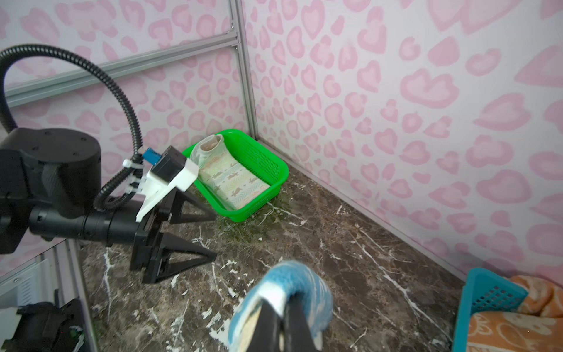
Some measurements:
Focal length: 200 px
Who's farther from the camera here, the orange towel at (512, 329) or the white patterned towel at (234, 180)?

The white patterned towel is farther.

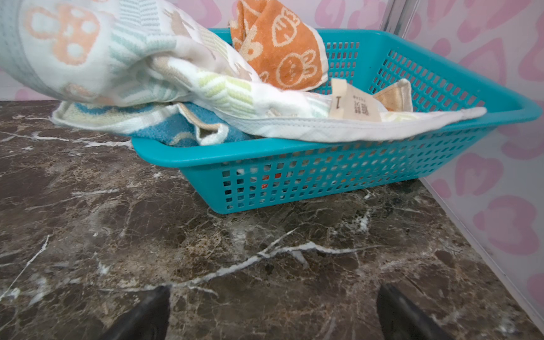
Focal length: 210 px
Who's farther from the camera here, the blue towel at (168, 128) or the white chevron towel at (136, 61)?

The blue towel is farther.

